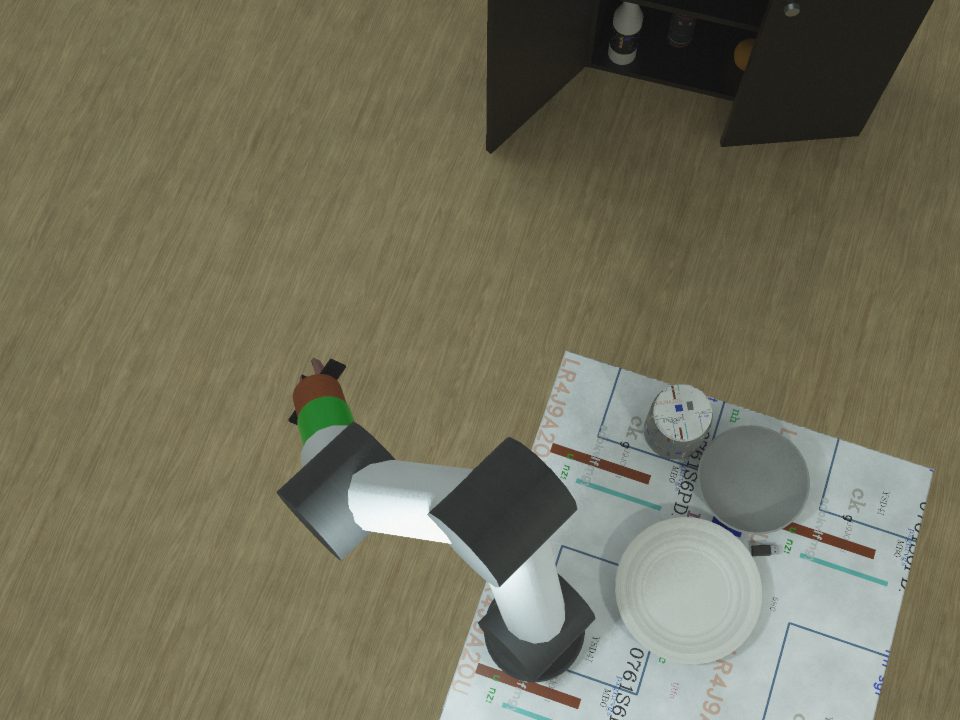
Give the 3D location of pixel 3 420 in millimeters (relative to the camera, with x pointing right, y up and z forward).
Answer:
(-934, -119, 2644)

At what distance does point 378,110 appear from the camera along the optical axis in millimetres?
2866

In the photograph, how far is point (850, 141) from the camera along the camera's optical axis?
9.324ft

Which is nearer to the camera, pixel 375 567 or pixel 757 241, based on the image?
pixel 375 567

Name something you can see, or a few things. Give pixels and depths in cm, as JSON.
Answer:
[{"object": "plate", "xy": [688, 590], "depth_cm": 186.8}, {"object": "bowl", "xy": [753, 479], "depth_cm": 191.9}]

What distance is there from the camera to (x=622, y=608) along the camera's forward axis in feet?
6.039

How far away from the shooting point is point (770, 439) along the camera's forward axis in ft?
6.288

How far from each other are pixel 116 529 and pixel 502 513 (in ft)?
4.771

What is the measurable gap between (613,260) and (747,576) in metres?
1.029

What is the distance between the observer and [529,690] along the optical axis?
5.998 feet

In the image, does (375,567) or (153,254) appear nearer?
(375,567)

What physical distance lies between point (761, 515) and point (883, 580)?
18.8 cm

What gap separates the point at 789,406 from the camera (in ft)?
8.705

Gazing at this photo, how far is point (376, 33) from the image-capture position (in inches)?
115.24

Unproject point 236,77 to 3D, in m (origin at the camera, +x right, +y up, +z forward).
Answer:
(-0.522, 0.606, 2.892)

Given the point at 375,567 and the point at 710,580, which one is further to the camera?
the point at 375,567

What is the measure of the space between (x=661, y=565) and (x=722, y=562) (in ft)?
0.278

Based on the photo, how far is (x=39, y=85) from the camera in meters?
2.886
